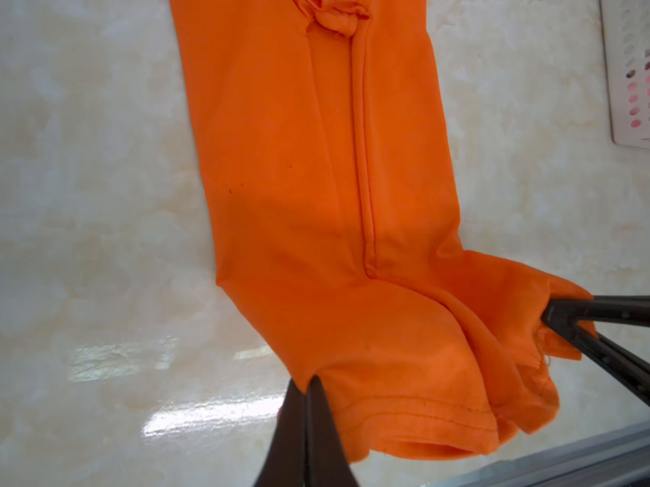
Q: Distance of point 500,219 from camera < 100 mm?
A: Nope.
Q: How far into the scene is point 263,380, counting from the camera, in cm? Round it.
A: I'd say 21 cm.
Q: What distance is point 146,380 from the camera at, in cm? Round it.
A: Roughly 18 cm from the viewpoint.
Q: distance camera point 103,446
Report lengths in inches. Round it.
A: Its depth is about 7 in.
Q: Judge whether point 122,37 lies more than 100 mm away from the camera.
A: Yep.
